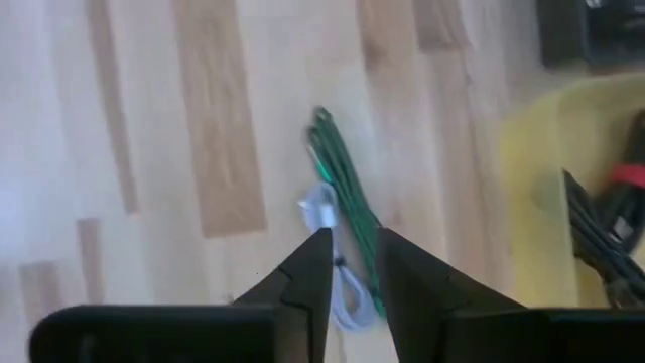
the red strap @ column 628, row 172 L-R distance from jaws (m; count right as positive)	+0.21
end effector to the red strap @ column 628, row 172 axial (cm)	12
